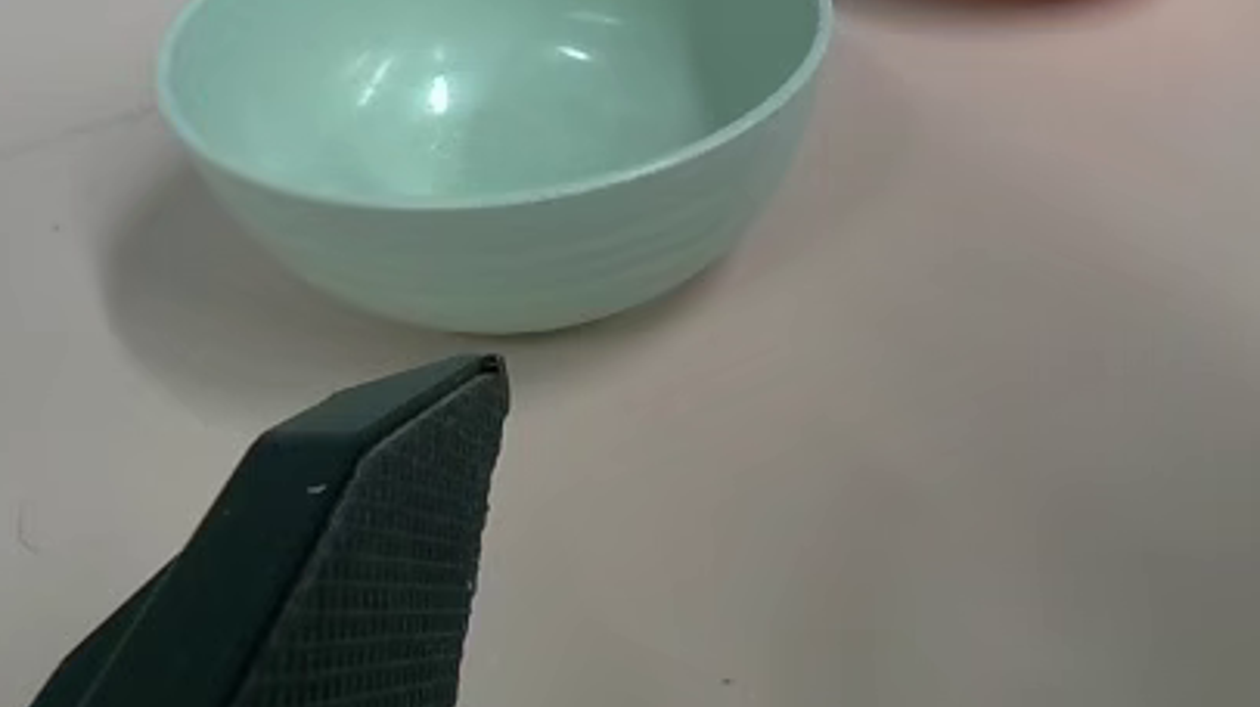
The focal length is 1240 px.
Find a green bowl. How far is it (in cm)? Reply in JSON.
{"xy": [498, 94], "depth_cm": 29.5}
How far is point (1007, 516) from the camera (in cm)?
21.2
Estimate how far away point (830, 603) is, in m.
0.199
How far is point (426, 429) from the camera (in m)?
0.084
